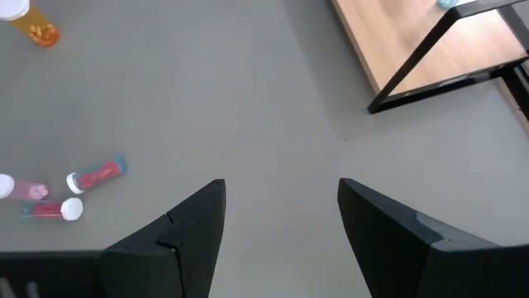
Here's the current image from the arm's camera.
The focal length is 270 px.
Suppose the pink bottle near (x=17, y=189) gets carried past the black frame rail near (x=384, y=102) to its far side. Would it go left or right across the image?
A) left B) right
B
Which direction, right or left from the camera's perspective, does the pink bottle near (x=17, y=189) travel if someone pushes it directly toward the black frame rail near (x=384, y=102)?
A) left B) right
B
